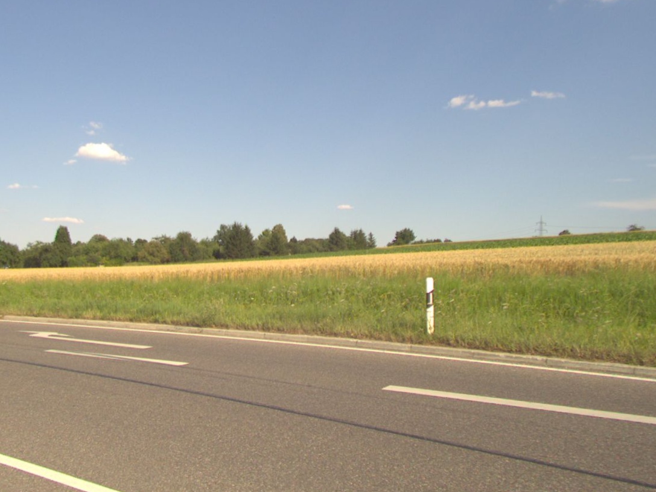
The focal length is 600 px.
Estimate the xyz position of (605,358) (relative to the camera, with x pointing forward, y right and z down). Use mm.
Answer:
(8324, 3479, 1407)

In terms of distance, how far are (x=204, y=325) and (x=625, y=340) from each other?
293 inches

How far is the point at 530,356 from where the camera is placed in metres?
8.63

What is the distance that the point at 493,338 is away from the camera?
30.9ft

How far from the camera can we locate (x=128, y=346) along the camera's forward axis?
34.4ft

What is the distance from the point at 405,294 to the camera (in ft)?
47.0

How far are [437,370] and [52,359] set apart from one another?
585cm

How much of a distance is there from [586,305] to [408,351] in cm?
407

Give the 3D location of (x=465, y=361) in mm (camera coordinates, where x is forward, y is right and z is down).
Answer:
(8850, 1894, 1580)

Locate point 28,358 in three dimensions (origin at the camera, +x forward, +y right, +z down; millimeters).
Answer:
(9042, -4804, 1759)

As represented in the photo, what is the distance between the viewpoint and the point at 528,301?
12.3 m

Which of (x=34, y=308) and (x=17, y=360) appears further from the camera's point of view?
(x=34, y=308)

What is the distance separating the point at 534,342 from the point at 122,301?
10.5 m

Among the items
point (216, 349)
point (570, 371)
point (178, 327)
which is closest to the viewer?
point (570, 371)

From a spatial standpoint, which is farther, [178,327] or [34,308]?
[34,308]

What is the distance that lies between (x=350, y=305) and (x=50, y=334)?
21.8 feet

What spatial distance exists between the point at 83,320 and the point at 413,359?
29.7 feet

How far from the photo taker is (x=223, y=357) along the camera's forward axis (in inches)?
364

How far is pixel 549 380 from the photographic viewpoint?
752 centimetres

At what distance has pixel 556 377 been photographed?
763 centimetres

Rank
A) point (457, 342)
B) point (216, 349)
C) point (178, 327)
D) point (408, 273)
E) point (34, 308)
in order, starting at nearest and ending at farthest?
1. point (457, 342)
2. point (216, 349)
3. point (178, 327)
4. point (34, 308)
5. point (408, 273)

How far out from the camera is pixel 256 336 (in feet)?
37.3
